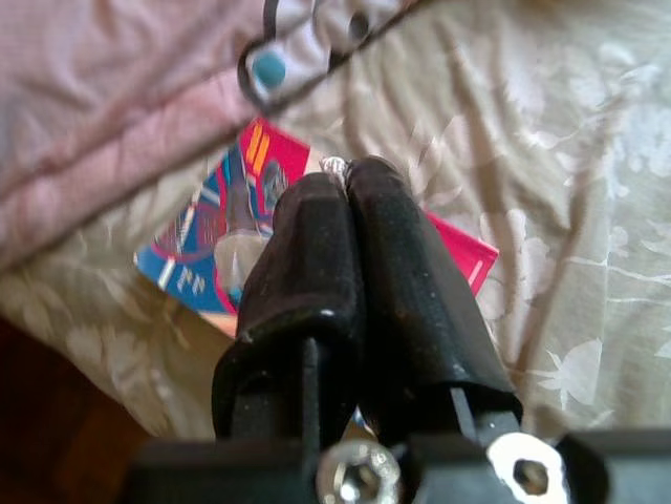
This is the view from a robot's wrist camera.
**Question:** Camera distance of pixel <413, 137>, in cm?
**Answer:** 33.4 centimeters.

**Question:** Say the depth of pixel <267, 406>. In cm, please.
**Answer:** 7.2 centimeters.

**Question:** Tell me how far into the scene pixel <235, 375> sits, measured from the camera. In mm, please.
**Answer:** 77 millimeters.

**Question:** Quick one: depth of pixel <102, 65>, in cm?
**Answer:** 31.4 centimeters.

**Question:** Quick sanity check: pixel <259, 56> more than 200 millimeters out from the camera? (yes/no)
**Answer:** Yes.

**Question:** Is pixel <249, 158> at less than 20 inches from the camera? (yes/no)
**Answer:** Yes.

